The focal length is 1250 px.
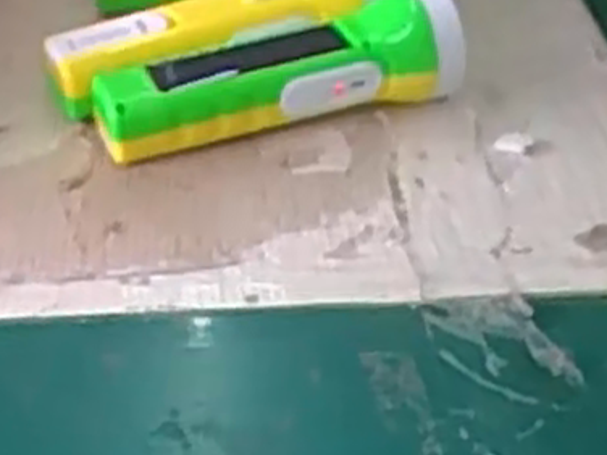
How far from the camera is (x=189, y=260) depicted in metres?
0.494

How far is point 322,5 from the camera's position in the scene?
0.609m

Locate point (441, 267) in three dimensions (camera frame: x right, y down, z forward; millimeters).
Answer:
(54, 16, 498)

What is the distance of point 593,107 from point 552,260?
111mm

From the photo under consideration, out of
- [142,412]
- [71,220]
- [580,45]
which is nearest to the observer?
[142,412]

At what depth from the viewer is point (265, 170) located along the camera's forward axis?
0.549 metres

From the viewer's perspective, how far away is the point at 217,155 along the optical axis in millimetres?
551

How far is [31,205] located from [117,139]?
0.156 feet

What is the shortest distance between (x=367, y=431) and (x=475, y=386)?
0.048 metres

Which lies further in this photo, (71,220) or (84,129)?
(84,129)

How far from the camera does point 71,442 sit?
1.336 ft

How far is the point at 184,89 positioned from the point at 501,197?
14.5cm

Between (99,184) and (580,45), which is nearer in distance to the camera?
(99,184)

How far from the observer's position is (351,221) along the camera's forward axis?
52.1 cm

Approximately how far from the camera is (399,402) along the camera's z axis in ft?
1.443

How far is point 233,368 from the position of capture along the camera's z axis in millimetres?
450

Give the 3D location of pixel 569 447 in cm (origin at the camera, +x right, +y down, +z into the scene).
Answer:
(8.9, 7.4, 42.4)

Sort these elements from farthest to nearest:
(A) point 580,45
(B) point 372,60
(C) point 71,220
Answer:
(A) point 580,45, (B) point 372,60, (C) point 71,220

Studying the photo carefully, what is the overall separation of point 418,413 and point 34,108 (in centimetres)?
24.8

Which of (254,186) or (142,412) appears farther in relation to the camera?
(254,186)

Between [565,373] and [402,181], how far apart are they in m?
0.129

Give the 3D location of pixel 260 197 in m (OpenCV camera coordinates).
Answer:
(-0.018, -0.013, 0.537)

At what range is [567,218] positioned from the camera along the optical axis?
528mm
